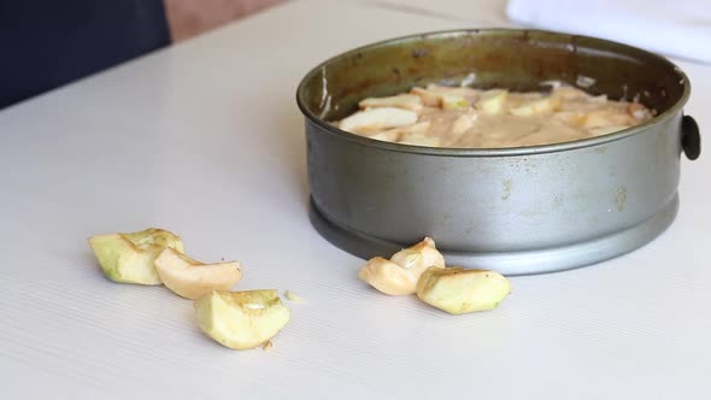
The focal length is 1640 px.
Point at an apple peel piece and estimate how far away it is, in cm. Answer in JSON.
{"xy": [133, 254], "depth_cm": 98.3}
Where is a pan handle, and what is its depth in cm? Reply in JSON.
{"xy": [691, 137], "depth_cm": 102.2}
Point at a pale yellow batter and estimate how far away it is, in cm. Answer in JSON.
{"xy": [491, 118], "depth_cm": 112.3}
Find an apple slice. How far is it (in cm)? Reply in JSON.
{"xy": [241, 317], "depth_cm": 91.2}
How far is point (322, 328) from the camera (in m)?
0.938
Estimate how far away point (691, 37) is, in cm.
135.4
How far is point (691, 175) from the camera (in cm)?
112.5
